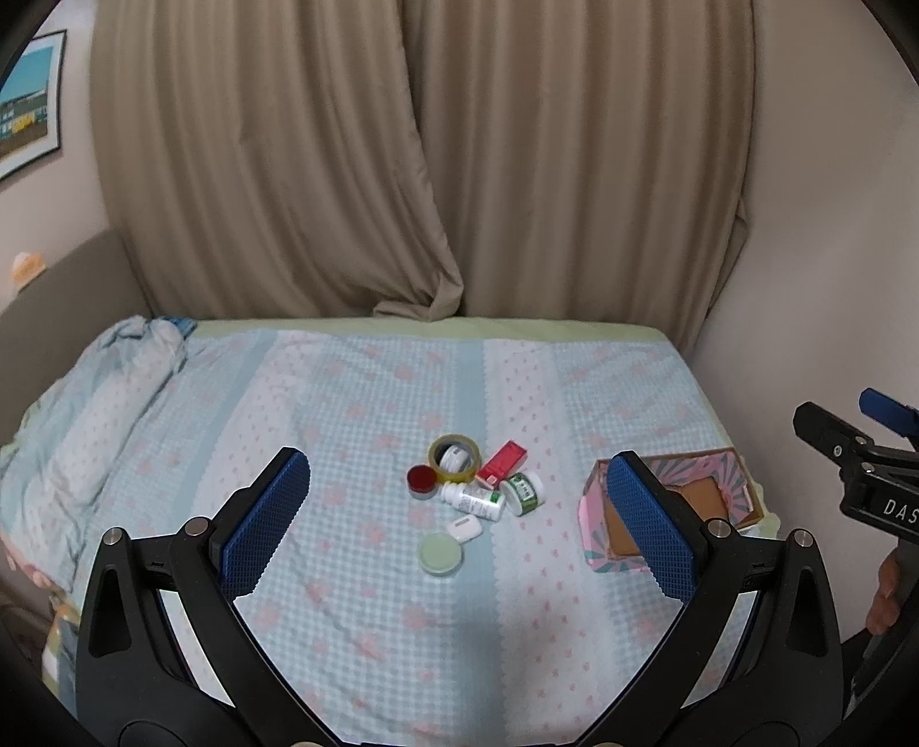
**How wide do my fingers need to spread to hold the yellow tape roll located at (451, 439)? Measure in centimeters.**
10

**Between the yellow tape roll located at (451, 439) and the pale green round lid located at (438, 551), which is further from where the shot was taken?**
yellow tape roll

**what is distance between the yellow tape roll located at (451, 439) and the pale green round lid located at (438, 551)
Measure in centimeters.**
23

